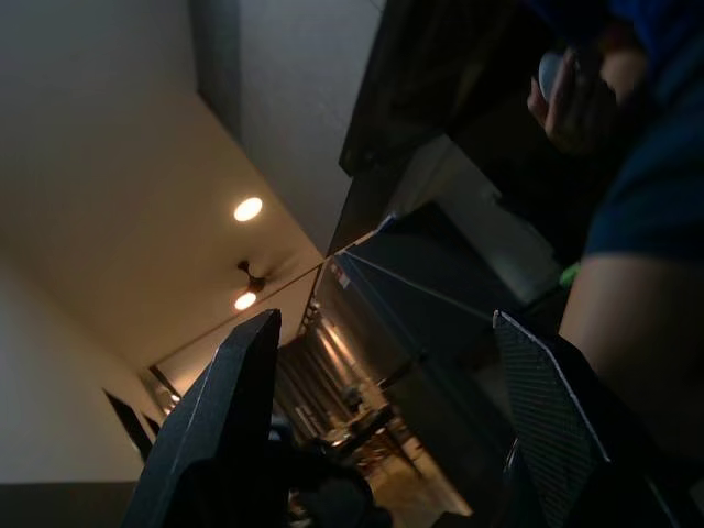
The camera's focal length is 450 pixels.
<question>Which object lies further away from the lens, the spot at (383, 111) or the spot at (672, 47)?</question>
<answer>spot at (383, 111)</answer>
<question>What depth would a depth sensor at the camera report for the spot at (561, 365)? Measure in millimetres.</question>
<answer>80</answer>
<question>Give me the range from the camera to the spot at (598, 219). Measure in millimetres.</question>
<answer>480</answer>
